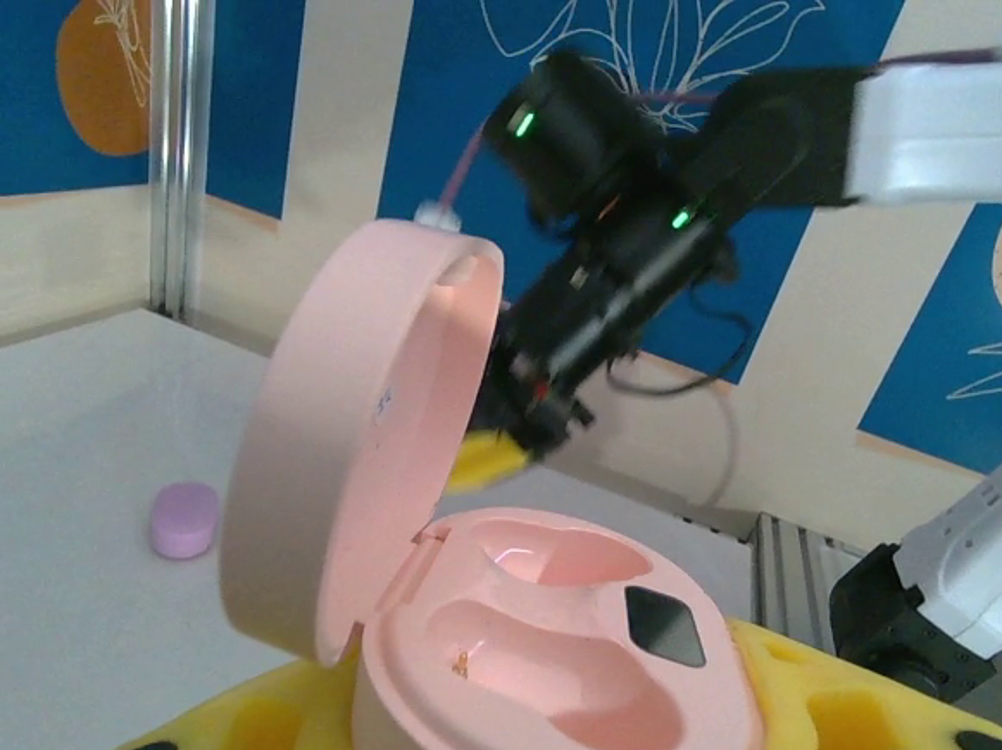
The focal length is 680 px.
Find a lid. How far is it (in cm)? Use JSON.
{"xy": [363, 409], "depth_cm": 6.5}
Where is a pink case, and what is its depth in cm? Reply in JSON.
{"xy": [511, 706], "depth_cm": 6.7}
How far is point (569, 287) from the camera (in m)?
0.329
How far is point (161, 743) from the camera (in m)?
0.069
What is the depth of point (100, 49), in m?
0.631
